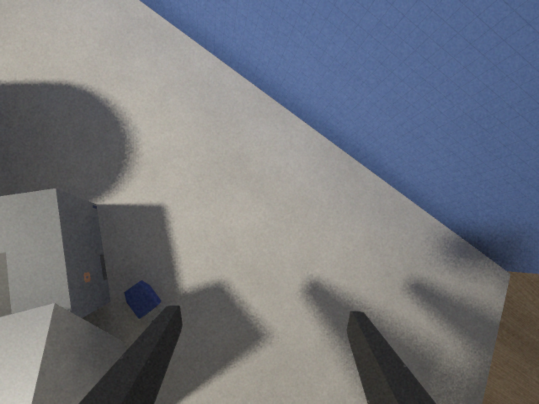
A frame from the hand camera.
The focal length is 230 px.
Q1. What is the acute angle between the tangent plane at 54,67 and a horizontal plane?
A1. 0 degrees

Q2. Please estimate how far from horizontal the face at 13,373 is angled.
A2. 32 degrees

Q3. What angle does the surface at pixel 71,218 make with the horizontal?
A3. 90 degrees

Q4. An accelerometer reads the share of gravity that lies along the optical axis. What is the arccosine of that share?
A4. 18 degrees

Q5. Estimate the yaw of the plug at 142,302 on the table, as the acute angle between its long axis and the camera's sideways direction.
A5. 52 degrees

